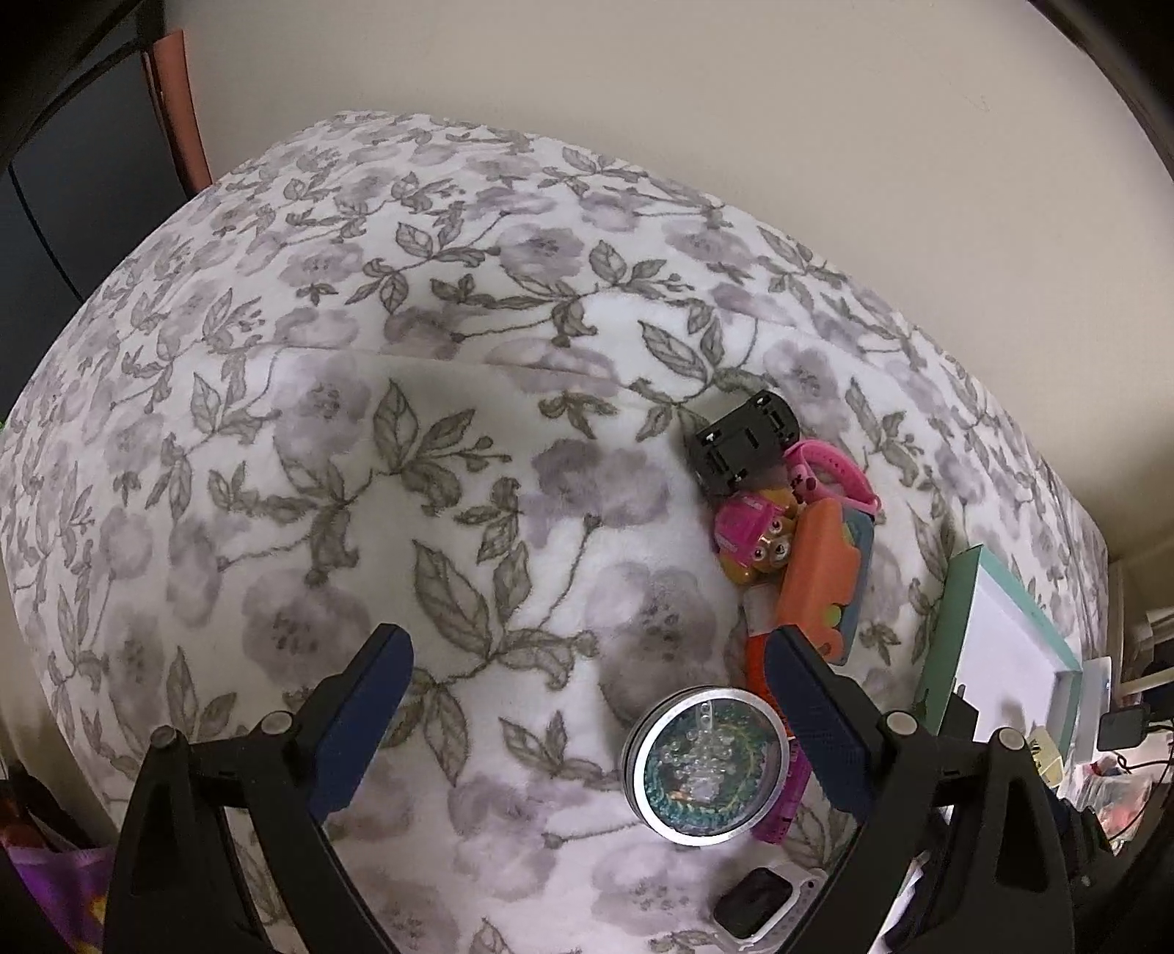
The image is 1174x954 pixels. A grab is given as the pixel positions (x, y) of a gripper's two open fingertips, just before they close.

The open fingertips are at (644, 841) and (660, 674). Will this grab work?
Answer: Yes

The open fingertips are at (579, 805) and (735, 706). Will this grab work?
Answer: No

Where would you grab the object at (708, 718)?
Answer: [[646, 844], [739, 671]]

